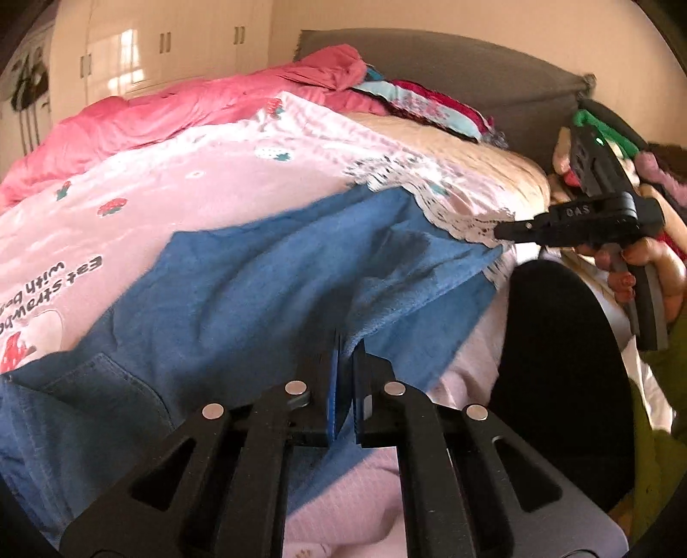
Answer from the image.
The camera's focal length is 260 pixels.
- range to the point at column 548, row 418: 130mm
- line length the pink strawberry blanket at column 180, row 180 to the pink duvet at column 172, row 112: 471mm
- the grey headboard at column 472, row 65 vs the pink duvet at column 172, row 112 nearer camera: The pink duvet
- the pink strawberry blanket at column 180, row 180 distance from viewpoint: 345mm
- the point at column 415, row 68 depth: 1157mm
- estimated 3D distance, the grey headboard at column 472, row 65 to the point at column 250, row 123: 1247mm
